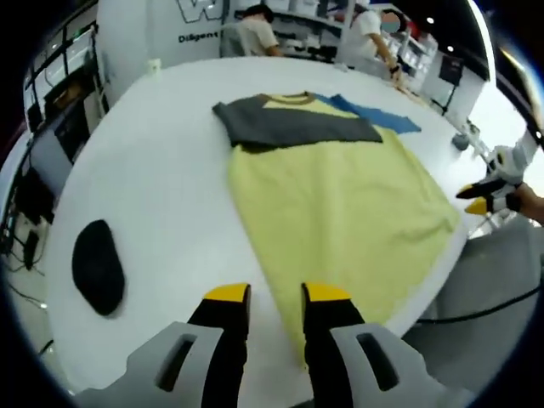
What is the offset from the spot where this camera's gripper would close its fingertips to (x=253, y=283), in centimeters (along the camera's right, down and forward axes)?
(-1.7, 1.6, 2.1)

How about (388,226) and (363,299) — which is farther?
(388,226)

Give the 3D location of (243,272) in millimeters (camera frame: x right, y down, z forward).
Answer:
(-29, 58, 150)

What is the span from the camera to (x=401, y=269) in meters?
0.157

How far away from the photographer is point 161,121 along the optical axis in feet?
1.077

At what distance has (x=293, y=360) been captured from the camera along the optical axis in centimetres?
10.4

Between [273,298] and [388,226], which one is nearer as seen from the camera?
[273,298]

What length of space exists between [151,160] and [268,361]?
310mm

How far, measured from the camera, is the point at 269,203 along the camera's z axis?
0.644 ft

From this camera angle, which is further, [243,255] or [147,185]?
[147,185]

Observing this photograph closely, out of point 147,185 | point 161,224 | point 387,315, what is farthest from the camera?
point 147,185

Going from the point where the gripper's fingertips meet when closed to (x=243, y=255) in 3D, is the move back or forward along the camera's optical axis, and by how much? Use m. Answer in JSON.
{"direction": "forward", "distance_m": 0.036}

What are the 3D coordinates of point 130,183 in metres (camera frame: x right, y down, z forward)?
(-0.219, -0.034, 0.204)

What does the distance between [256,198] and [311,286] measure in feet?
0.394

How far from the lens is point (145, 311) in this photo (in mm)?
112

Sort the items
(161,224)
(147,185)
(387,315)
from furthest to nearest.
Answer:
(147,185) → (161,224) → (387,315)

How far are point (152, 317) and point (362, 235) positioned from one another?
0.227 meters

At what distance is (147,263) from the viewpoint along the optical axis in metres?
0.141

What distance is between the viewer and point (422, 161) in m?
0.327

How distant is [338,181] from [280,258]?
13.3 centimetres

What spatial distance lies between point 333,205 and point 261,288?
0.123 metres

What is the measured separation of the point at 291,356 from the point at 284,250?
97 millimetres

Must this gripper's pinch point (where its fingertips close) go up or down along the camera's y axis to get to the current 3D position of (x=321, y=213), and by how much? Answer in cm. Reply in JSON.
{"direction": "up", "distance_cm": 4.2}

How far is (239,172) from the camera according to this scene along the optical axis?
22.1cm

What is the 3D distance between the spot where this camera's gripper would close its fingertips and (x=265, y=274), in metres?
0.027

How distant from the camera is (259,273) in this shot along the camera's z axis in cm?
15.1

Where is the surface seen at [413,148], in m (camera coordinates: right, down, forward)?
(0.363, -0.153, 0.362)
